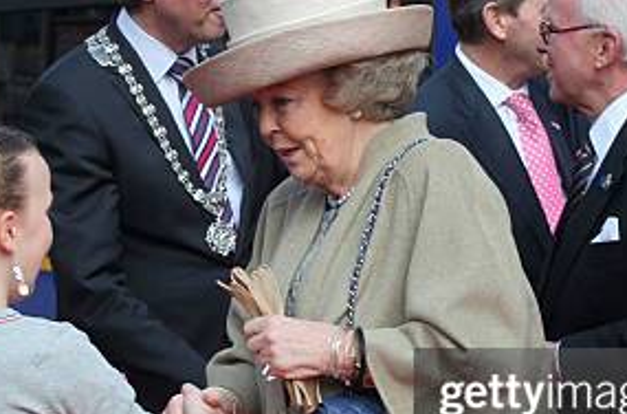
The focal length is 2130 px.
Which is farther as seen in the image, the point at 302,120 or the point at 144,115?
the point at 144,115

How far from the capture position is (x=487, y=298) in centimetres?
315

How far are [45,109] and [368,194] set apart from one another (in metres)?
1.31

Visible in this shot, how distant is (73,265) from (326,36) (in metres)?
1.16

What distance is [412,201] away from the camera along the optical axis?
322 centimetres

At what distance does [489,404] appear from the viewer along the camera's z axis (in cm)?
320

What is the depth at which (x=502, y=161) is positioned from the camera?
450cm

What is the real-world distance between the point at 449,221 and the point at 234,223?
1.37 m

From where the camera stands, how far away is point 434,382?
10.3ft

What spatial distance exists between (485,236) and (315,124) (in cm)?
35

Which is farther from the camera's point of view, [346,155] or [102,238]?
[102,238]

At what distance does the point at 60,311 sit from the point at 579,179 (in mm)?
1168

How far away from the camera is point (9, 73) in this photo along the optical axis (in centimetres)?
759

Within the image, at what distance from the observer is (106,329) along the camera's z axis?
427 centimetres

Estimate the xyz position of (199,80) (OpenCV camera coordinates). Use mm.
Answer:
(-189, -209, 3533)

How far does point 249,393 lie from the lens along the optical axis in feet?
11.5

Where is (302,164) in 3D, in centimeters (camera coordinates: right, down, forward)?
(-2, -7, 335)

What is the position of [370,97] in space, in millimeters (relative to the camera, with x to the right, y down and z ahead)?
(89, -170, 3337)

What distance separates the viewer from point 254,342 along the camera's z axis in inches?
126

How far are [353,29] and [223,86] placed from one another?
0.25 metres
